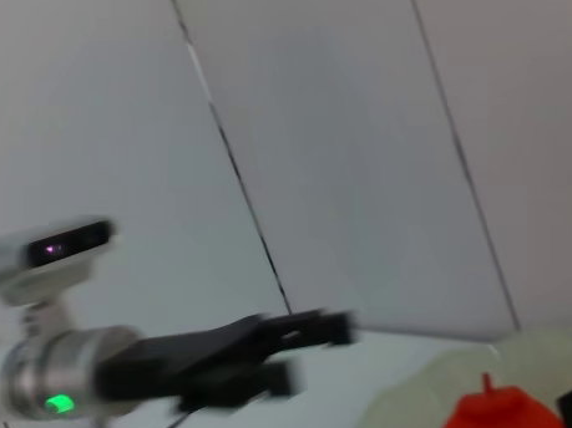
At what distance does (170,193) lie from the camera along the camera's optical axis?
0.994 m

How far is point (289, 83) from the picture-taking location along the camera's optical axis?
0.880 m

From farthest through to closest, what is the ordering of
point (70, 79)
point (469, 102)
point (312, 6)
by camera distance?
point (70, 79), point (312, 6), point (469, 102)

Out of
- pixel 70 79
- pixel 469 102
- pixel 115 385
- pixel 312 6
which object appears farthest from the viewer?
pixel 70 79

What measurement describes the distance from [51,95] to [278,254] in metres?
0.363

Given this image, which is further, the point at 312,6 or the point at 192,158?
the point at 192,158

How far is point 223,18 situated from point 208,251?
30.5 centimetres

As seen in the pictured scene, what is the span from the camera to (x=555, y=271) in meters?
0.686

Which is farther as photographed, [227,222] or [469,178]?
[227,222]

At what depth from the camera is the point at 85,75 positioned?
94.4cm

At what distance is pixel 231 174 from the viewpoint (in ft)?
3.414

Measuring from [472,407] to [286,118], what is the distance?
0.511m

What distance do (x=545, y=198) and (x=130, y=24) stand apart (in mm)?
574

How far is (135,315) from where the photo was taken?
96.5 cm

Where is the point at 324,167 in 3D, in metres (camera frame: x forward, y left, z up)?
(0.890, -0.045, 0.055)

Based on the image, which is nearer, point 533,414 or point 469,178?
point 533,414

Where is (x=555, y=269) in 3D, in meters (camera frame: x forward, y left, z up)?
(0.685, -0.239, -0.050)

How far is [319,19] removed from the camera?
31.53 inches

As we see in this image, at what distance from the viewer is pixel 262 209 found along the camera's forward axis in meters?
1.030

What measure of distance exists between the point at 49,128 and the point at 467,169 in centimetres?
50.3

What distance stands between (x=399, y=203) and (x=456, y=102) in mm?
149

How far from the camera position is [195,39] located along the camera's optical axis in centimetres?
100.0

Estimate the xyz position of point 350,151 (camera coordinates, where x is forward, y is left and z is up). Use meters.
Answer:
(0.843, -0.072, 0.070)
